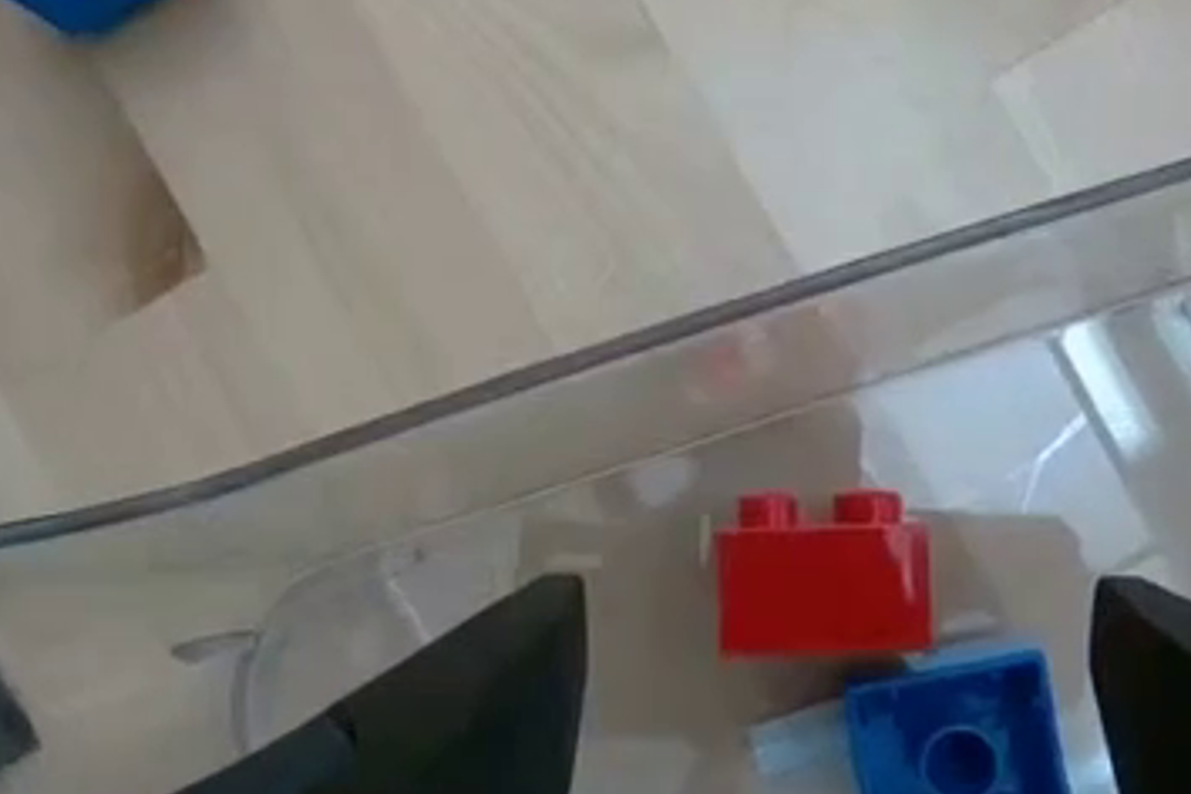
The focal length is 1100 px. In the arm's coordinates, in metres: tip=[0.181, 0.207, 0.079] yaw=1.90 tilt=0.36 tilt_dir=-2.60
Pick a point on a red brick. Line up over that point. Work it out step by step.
Red brick: pixel (825, 573)
Where the gripper would land: (835, 546)
Offset right in the picture: about -0.002 m
Offset up in the picture: about -0.005 m
Picture right, in the arm's axes = (cos(yaw), sin(yaw)) = (cos(1.90), sin(1.90)) = (-0.323, 0.946)
Picture up, in the arm's axes = (-sin(yaw), cos(yaw)) = (-0.946, -0.323)
Move = offset right * picture right + offset up * picture up = -0.002 * (-0.323, 0.946) + (-0.005) * (-0.946, -0.323) = (0.005, 0.000) m
Target = tip + move = (0.181, 0.207) + (0.005, 0.000) = (0.186, 0.207) m
Distance to move = sqrt(0.005^2 + 0.000^2) = 0.005 m
Lined up before the move (within 0.02 m)? 0.005 < 0.02, so yes
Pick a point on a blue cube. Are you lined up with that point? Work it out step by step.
Blue cube: pixel (960, 765)
Where the gripper would land: (835, 546)
Offset right in the picture: about 0.020 m
Offset up in the picture: about -0.035 m
Picture right, in the arm's axes = (cos(yaw), sin(yaw)) = (cos(1.90), sin(1.90)) = (-0.323, 0.946)
Picture up, in the arm's axes = (-sin(yaw), cos(yaw)) = (-0.946, -0.323)
Move = offset right * picture right + offset up * picture up = 0.020 * (-0.323, 0.946) + (-0.035) * (-0.946, -0.323) = (0.027, 0.030) m
Target = tip + move = (0.181, 0.207) + (0.027, 0.030) = (0.208, 0.237) m
Distance to move = sqrt(0.027^2 + 0.030^2) = 0.040 m
Lined up (within 0.02 m)? 0.040 >= 0.02, so no
